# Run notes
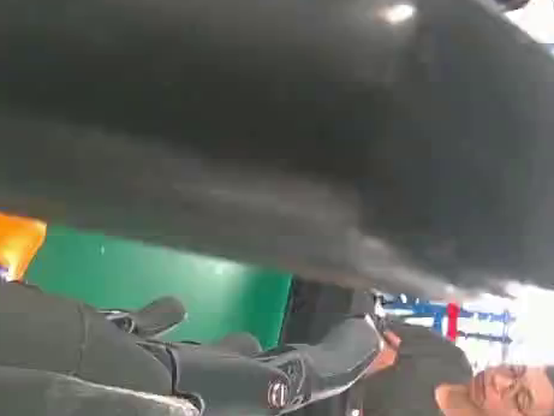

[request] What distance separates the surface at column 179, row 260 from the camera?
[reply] 53.4 cm.
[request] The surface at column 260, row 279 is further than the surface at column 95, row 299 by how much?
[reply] 31.1 cm.
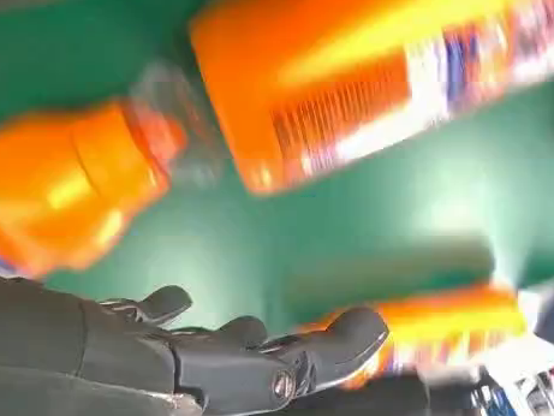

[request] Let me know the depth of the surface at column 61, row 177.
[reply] 24.0 cm.
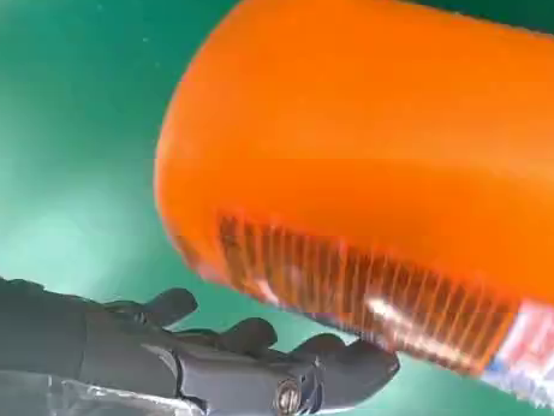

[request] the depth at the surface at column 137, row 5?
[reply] 18.7 cm.
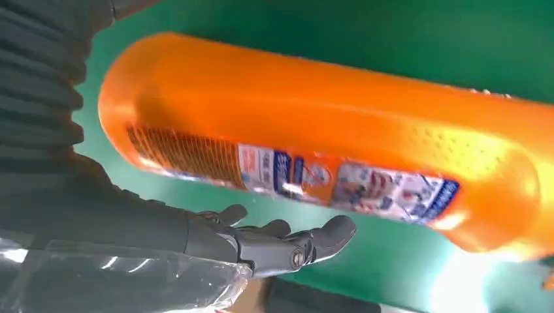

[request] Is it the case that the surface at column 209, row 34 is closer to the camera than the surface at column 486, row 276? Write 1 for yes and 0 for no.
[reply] 1
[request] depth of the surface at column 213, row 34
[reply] 17.6 cm.
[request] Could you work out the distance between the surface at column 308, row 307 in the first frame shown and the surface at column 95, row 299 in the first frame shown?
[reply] 45.2 cm.
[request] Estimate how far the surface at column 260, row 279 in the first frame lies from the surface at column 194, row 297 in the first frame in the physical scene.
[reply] 17.8 cm.
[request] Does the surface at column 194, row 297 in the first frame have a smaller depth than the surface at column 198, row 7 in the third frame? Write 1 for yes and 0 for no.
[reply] 0
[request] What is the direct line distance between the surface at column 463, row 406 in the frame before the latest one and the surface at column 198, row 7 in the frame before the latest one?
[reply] 25.1 cm.
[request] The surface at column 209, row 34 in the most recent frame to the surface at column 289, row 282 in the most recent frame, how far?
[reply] 67.3 cm.
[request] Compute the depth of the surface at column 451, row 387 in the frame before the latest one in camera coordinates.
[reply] 28.6 cm.
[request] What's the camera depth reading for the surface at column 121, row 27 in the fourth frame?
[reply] 19.0 cm.
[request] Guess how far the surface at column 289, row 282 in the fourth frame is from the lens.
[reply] 71.8 cm.
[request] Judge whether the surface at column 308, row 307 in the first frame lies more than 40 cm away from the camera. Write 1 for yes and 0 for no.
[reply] 1
